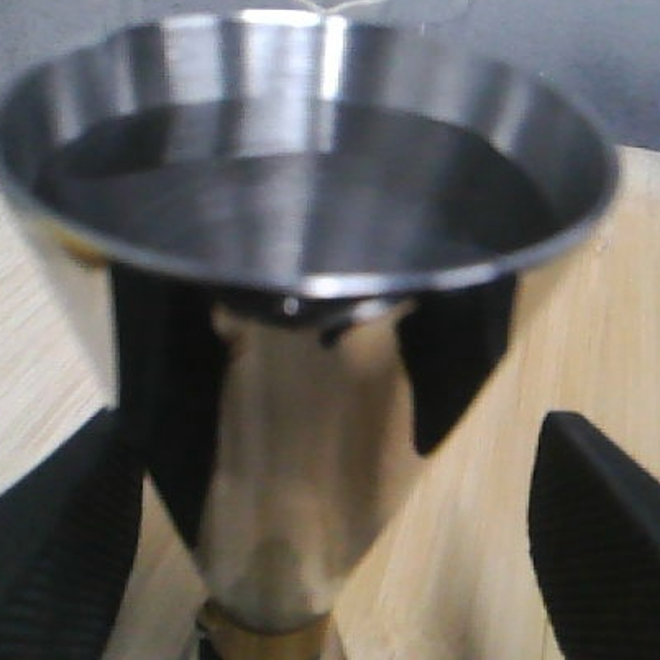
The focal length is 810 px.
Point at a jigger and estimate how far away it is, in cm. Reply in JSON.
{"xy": [286, 215], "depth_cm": 8.2}
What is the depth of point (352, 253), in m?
0.080
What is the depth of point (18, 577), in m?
0.072
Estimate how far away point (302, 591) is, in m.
0.084
